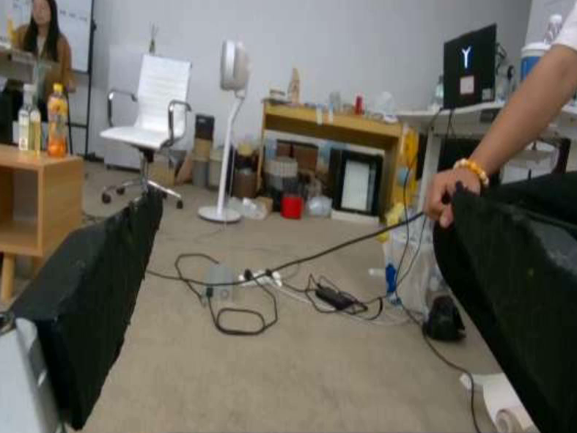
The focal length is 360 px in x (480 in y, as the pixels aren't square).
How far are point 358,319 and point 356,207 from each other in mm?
1999

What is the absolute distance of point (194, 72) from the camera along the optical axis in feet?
13.610

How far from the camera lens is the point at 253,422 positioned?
947 mm

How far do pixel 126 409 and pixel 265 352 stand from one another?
471 millimetres

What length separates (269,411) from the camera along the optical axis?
0.989 m

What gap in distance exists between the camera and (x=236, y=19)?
13.618 feet

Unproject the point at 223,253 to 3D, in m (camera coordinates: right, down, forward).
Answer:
(-0.369, 0.156, 2.062)

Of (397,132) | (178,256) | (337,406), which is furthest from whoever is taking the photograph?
(397,132)

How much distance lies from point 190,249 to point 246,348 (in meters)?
0.932

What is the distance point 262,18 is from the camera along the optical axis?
13.741 feet

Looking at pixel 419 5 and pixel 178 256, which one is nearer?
pixel 178 256

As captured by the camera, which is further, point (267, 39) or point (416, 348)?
point (267, 39)

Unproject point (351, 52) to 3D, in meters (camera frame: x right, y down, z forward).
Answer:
(0.783, -1.525, 4.369)

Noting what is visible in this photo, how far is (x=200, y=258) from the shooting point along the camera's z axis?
1.936 metres

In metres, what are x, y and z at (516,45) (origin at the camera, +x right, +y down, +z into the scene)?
(2.989, -1.689, 4.655)

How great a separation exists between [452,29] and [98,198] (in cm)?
432.0

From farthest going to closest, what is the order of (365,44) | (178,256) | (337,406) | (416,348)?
(365,44), (178,256), (416,348), (337,406)

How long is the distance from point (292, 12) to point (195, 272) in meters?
3.238

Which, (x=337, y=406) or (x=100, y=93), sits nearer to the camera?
(x=337, y=406)

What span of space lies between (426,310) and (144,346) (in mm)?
1247

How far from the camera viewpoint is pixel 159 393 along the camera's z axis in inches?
38.73

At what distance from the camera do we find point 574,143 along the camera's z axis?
1.199 meters

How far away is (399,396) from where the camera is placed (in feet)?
3.767
